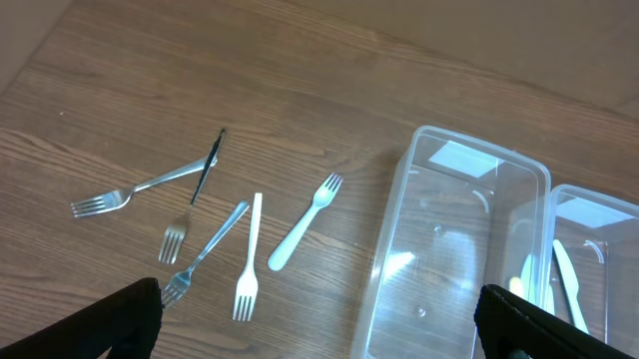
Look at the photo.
how far away is the forks at x=299, y=224 from the camera in this shot
No need to be exact. Say it as you would aloud.
Forty-five centimetres

Depth to the bare container at x=450, y=269, please. No need to be exact. Say it as you would aloud.
Forty-six centimetres

